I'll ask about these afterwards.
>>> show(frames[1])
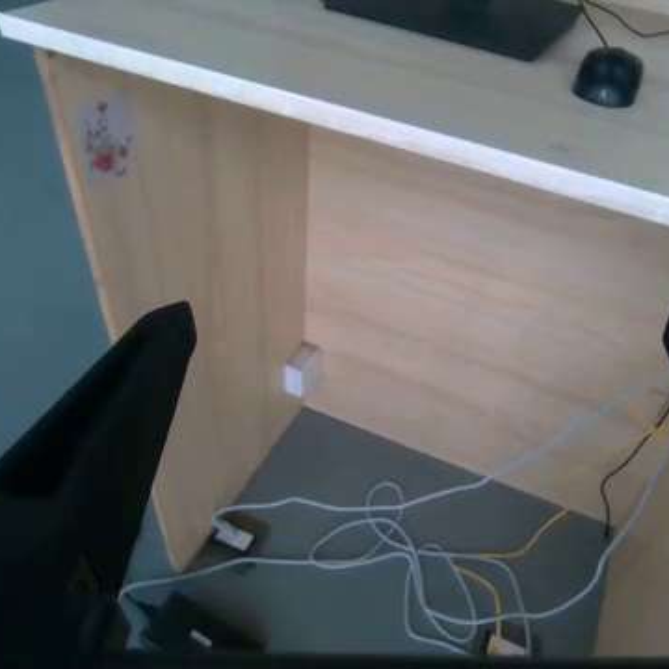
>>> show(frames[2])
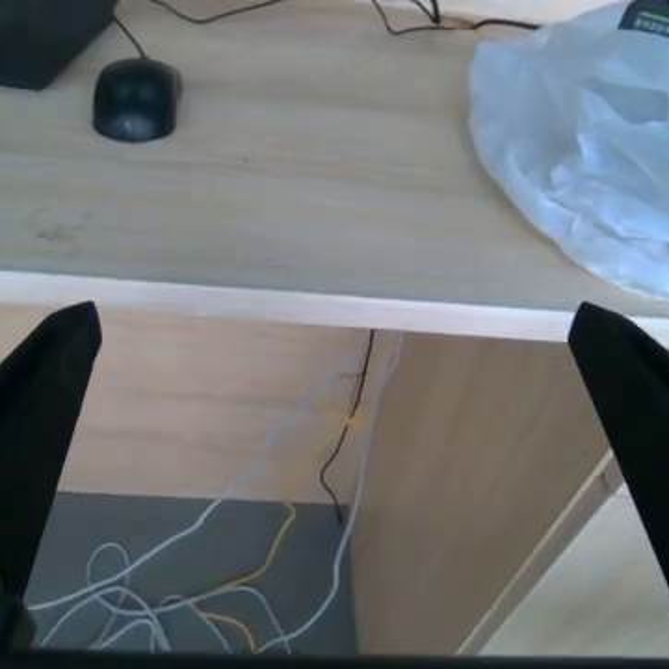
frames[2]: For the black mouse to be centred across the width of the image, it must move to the right.
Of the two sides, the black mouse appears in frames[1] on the right.
